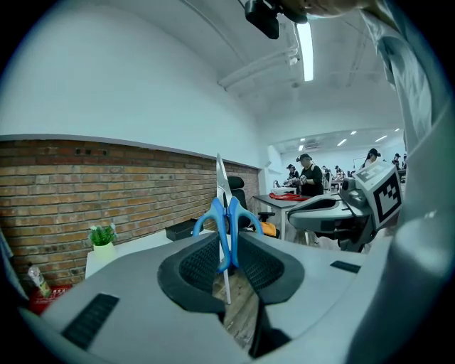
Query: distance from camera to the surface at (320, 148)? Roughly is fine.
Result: ~4.4 meters
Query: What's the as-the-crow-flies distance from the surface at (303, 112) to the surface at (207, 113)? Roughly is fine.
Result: ~2.6 meters
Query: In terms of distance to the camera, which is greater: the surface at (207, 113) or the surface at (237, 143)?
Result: the surface at (237, 143)
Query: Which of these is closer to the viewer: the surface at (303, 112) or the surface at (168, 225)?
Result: the surface at (168, 225)
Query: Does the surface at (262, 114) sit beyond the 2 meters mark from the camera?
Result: yes
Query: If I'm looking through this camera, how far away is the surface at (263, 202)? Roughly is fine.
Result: ~1.9 meters
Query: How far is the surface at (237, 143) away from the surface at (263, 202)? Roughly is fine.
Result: ~1.2 meters
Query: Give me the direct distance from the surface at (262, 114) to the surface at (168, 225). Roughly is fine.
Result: ~3.6 meters
